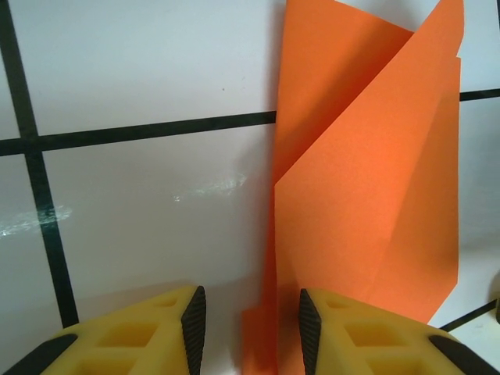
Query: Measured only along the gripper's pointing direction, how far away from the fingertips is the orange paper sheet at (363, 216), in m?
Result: 0.029 metres.
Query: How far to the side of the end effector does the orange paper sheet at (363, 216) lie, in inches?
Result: Right: 1.6 inches.
